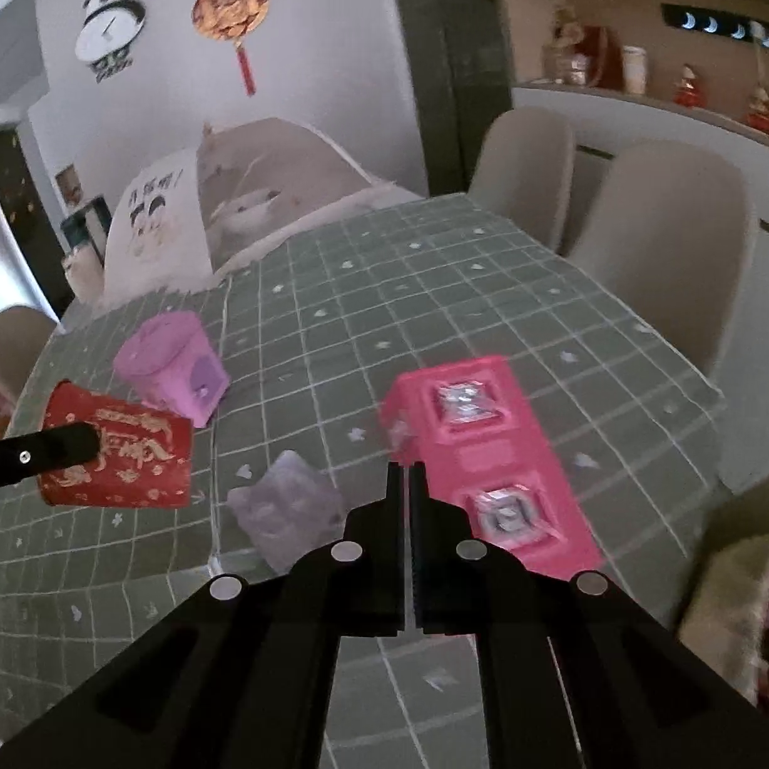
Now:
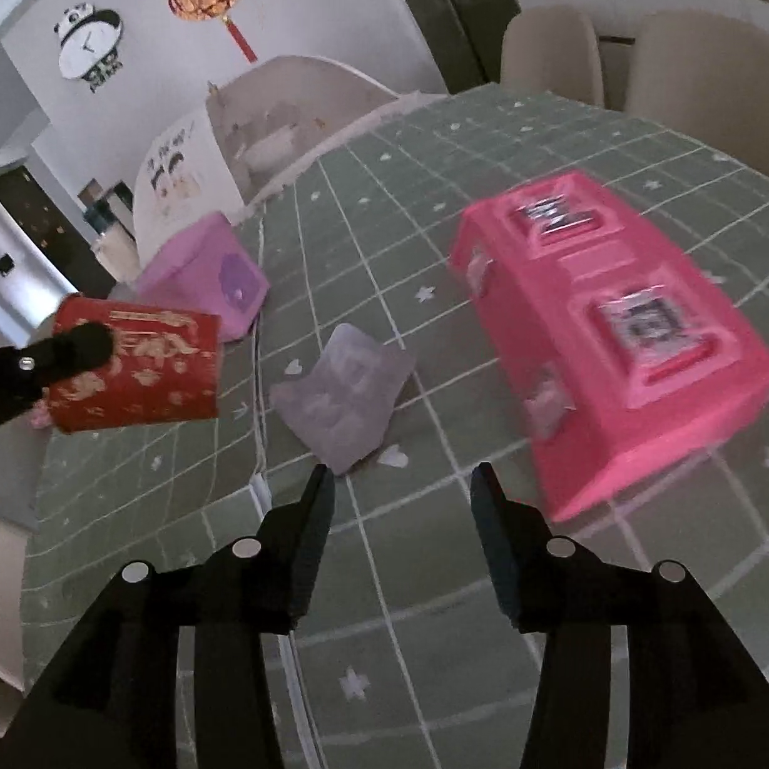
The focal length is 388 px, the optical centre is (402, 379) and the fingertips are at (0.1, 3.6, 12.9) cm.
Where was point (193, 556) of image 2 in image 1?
[156, 609]
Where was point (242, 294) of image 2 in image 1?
[206, 391]
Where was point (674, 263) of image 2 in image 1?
[543, 467]
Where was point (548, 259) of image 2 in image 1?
[450, 447]
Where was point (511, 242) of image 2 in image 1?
[427, 421]
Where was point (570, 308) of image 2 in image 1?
[455, 496]
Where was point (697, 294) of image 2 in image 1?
[550, 498]
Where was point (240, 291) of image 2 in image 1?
[205, 389]
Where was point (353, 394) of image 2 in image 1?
[293, 510]
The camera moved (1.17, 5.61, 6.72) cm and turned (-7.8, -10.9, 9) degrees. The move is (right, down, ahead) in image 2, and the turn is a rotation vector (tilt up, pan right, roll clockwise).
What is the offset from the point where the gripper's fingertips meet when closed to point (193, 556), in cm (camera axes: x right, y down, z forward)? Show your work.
Same point in image 1: (156, 609)
Lens distortion: too large to triangulate
Depth ≈ 18.6 cm
Right of the camera ≈ -12.3 cm
Down from the camera ≈ 10.4 cm
From the fingertips = (right, down, depth) - fingertips = (-12.3, 10.4, 18.6) - (0.1, 3.6, 12.9) = (-12.4, 6.8, 5.7) cm
Between the fingers? no
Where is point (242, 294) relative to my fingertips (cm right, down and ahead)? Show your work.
Same point in image 1: (206, 391)
Lens distortion: too large to triangulate
Depth ≈ 28.5 cm
Right of the camera ≈ -12.7 cm
Down from the camera ≈ -6.8 cm
From the fingertips = (right, down, depth) - fingertips = (-12.7, -6.8, 28.5) - (0.1, 3.6, 12.9) = (-12.8, -10.4, 15.6) cm
Between the fingers? no
